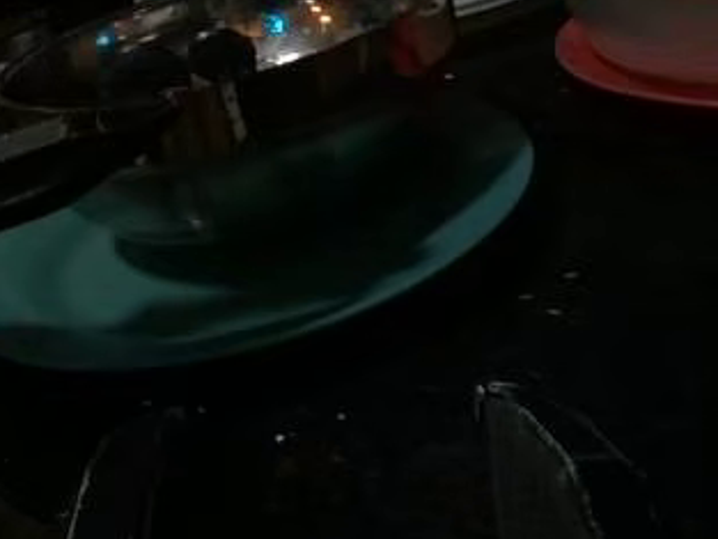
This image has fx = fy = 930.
Who is nearer to the camera, the spot at pixel 606,269 or the spot at pixel 108,464?
Answer:
Of the spot at pixel 606,269 and the spot at pixel 108,464, the camera is closer to the spot at pixel 108,464.
camera to the spot at pixel 664,152 distance pls
(Unit: mm)
Answer:
The depth at the spot at pixel 664,152 is 335 millimeters.
Nearer to camera: the spot at pixel 53,342, or the spot at pixel 643,69?
Answer:
Of the spot at pixel 53,342 and the spot at pixel 643,69, nearest the camera position is the spot at pixel 53,342.
Find the depth of the spot at pixel 627,292. (Unit: mm)
Answer:
The camera sees the spot at pixel 627,292 at a depth of 259 millimeters.
Distance from the spot at pixel 108,464 to the spot at pixel 627,292? (Unit: mm)
Answer:
The spot at pixel 627,292 and the spot at pixel 108,464 sit about 198 millimeters from each other.
